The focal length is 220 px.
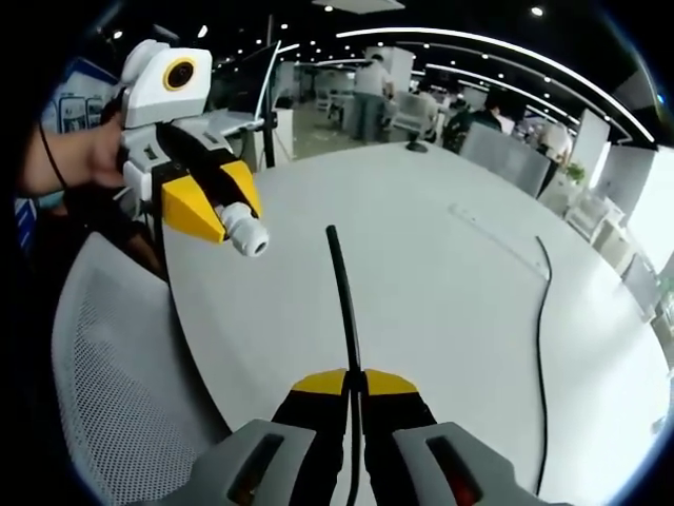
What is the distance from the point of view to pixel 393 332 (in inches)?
10.25

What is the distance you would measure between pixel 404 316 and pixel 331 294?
0.102 metres

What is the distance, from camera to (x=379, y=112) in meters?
2.691

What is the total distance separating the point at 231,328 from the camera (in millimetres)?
244

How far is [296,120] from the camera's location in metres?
3.745

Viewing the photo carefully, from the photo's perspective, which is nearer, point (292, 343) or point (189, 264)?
point (292, 343)

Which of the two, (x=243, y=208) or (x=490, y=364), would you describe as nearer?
(x=243, y=208)

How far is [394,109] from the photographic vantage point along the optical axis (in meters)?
2.527

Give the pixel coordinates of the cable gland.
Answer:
(250, 236)

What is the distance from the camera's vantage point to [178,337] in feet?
0.744

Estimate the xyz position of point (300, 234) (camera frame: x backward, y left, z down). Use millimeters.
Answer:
(-379, 80, -48)

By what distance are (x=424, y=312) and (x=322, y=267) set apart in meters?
0.160

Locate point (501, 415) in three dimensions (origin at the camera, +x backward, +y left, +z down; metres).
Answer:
(-0.173, -0.190, 0.189)

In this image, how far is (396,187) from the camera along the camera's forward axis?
1.783 feet

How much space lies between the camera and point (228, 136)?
17.49 inches

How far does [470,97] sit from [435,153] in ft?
11.936

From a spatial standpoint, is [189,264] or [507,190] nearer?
[189,264]

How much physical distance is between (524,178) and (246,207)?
1.115 m
